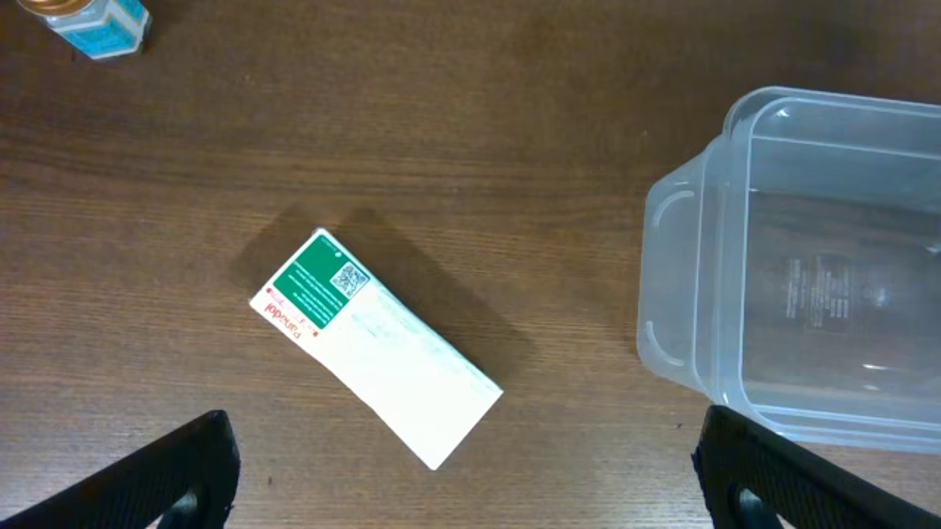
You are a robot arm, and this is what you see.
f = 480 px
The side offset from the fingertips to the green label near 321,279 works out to 2.8 in to the left.
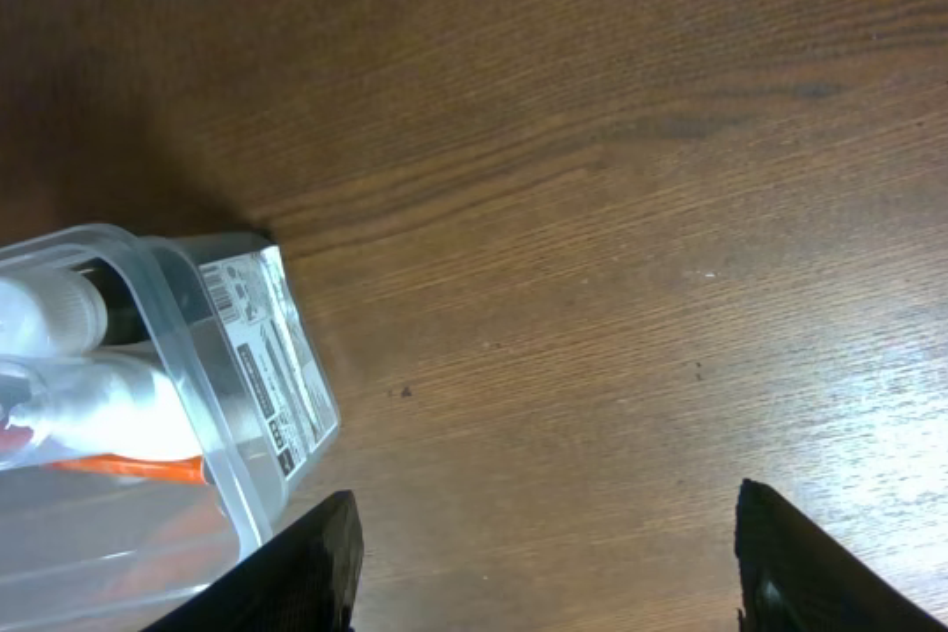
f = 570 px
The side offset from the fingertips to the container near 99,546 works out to 9.9 in to the left.
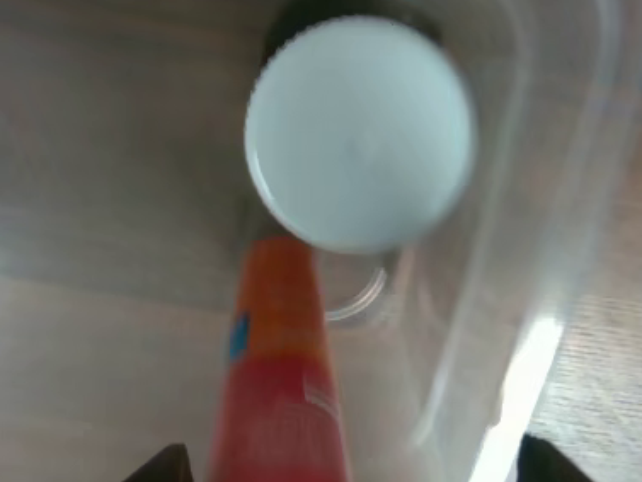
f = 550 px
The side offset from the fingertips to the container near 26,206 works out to 4.3 in to the left.
